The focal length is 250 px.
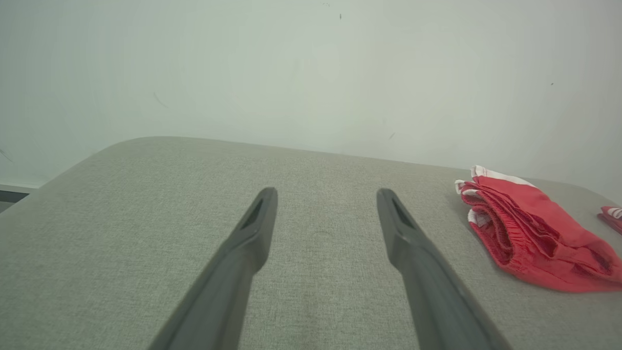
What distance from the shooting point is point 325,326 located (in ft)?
0.61

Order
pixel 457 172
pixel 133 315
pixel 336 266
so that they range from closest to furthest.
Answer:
pixel 133 315, pixel 336 266, pixel 457 172

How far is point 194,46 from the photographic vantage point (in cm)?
55.2

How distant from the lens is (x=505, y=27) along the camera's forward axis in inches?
21.43

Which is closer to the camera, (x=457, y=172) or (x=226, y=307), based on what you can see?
(x=226, y=307)

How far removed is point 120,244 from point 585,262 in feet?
1.55

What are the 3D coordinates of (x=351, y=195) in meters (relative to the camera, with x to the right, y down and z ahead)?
(0.057, 0.027, 0.334)

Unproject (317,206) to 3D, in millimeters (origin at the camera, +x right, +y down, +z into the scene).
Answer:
(10, 39, 302)

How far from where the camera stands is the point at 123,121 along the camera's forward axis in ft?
2.02

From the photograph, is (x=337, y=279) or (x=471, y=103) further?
(x=471, y=103)

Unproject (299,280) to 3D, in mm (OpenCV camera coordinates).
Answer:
(-9, 94, 215)

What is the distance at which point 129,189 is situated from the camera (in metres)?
0.30

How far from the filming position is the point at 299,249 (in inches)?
9.54

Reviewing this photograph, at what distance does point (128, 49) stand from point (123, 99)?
4.50 inches

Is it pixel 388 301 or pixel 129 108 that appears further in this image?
pixel 129 108

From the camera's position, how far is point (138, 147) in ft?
1.37

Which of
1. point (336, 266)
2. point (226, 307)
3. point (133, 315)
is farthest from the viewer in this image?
point (336, 266)

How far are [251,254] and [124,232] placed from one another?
0.24 meters

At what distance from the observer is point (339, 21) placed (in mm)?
538

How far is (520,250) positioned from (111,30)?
80.6cm

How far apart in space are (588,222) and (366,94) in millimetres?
481

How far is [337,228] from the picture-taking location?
0.897 feet

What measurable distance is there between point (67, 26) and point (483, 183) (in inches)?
33.46
